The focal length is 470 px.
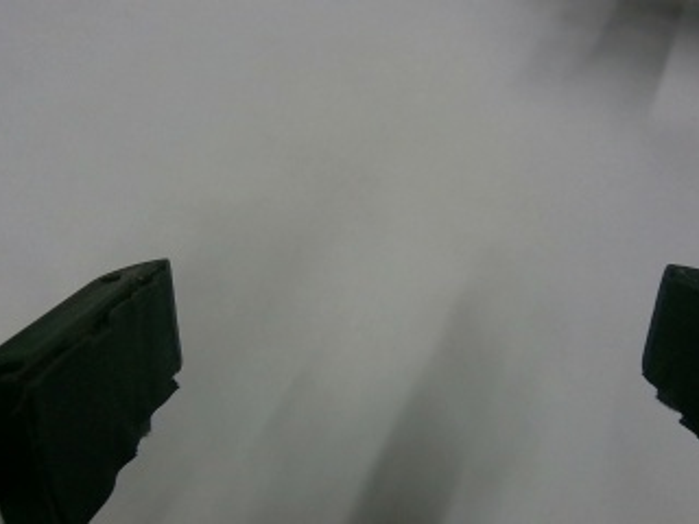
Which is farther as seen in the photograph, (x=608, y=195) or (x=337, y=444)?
(x=608, y=195)

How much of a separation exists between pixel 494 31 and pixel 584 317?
165 millimetres

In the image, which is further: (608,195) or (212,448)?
(608,195)

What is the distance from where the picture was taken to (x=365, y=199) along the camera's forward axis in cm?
17.8

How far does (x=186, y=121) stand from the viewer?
0.183 metres

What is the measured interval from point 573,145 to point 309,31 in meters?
0.134

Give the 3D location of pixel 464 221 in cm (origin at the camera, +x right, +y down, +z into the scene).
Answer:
(4.4, -1.5, 18.0)

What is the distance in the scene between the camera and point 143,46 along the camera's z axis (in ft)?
0.658

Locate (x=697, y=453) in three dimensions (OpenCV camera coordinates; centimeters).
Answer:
(11.3, 6.2, 14.8)

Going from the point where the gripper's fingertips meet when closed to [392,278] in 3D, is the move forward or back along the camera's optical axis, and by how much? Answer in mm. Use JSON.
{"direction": "forward", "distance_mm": 50}

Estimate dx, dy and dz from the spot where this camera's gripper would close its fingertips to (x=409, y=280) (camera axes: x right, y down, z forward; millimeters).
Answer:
(6, 0, 51)

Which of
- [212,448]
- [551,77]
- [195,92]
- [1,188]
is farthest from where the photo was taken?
[551,77]

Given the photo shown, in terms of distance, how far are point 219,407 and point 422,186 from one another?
10.9 cm

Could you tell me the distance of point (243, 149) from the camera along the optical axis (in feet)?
0.593

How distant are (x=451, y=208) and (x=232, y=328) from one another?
9.3 cm

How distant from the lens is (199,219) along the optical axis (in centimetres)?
16.2

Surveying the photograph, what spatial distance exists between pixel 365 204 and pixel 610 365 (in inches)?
4.05

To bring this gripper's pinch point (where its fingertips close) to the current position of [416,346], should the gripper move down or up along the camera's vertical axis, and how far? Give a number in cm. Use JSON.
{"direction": "down", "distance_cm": 2.0}

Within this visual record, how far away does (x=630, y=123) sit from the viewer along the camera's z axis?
228 millimetres

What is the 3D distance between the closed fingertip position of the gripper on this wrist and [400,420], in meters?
0.048

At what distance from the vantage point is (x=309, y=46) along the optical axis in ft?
0.716

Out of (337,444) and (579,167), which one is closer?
(337,444)

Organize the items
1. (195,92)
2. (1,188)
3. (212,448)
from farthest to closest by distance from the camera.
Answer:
(195,92)
(1,188)
(212,448)

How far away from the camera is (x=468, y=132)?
20.6 cm

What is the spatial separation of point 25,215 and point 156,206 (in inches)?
1.54

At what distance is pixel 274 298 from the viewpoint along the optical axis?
0.152m

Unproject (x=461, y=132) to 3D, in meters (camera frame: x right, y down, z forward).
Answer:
(0.049, -0.057, 0.205)
